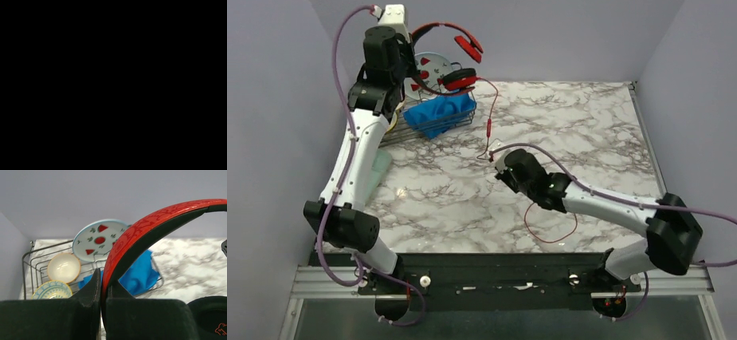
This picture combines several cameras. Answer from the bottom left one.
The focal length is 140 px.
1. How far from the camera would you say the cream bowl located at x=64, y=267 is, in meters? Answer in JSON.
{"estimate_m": 0.506}
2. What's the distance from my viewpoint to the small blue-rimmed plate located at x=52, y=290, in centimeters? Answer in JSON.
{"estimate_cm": 44.4}
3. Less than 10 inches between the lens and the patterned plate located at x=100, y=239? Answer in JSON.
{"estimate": false}
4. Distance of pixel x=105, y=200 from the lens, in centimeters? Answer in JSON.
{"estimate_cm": 44.0}
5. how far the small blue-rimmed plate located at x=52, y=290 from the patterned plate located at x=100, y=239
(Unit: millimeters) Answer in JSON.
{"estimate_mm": 227}
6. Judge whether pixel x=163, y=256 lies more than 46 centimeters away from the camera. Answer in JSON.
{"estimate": true}
